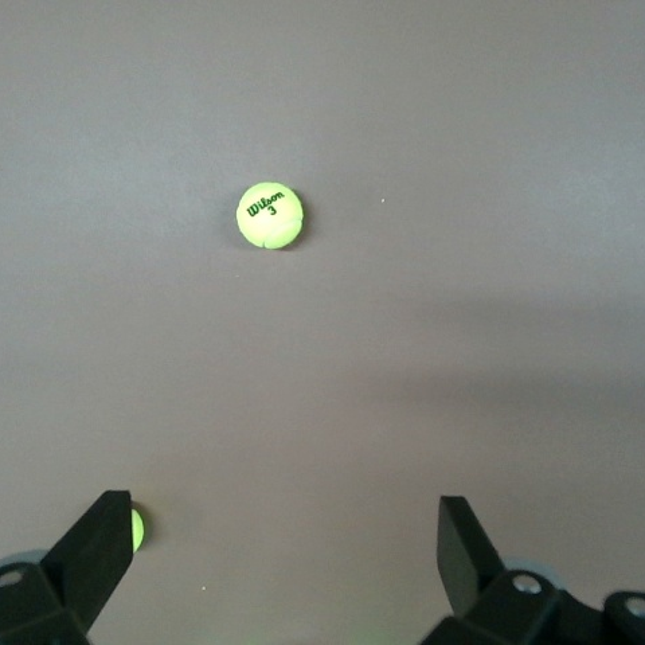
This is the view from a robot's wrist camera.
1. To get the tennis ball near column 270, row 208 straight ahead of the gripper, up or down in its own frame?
Up
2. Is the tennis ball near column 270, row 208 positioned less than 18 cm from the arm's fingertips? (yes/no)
No
